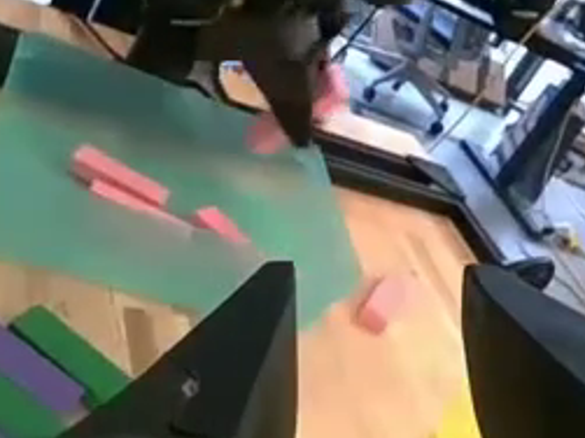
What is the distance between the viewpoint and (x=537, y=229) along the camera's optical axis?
3.430 meters

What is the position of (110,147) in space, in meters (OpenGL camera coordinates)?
(-0.140, 0.056, -0.592)

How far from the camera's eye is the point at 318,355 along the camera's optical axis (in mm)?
540

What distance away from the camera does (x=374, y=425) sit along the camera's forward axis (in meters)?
0.509

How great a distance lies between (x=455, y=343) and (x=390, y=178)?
0.740ft

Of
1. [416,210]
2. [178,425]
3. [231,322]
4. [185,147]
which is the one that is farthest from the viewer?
[416,210]

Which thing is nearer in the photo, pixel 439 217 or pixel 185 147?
pixel 185 147

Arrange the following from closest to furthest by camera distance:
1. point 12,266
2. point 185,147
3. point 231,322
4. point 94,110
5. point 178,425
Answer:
1. point 178,425
2. point 231,322
3. point 12,266
4. point 94,110
5. point 185,147

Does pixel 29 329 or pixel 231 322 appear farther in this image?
pixel 29 329

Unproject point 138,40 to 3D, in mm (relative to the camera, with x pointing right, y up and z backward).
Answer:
(-126, 147, -620)

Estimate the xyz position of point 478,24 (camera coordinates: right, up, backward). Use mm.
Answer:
(647, 674, -2557)

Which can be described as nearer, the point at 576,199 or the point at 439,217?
the point at 439,217

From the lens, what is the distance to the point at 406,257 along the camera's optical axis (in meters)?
0.719

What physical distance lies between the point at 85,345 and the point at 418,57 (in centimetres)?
352.4

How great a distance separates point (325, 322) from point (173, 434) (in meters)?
0.516

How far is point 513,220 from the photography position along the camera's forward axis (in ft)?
11.338

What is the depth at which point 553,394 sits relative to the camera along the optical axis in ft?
0.251

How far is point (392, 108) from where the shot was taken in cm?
371.3

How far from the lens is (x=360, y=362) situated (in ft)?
1.825

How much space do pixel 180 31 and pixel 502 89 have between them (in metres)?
3.605

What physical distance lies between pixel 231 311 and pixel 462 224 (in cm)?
77.0

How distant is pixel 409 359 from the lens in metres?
0.589
